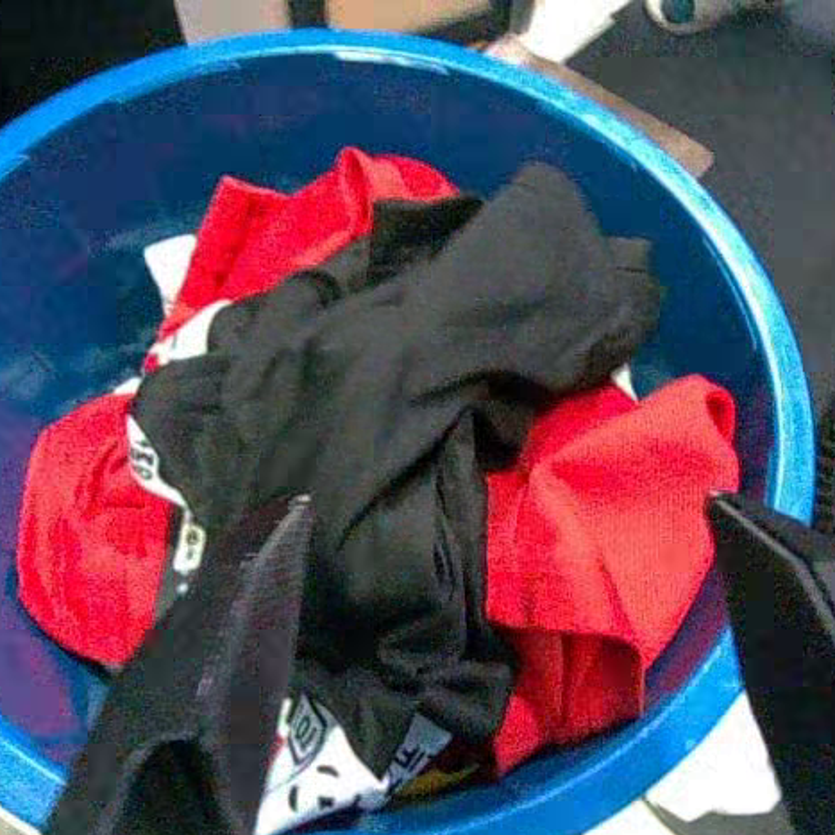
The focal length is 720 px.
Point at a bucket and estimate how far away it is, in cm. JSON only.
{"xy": [8, 303], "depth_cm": 27.5}
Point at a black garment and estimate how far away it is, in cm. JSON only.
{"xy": [349, 388], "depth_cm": 19.2}
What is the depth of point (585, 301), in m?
0.23
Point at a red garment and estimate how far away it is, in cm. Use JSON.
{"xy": [599, 544], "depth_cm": 21.0}
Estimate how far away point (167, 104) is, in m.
0.29
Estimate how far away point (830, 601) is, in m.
0.08
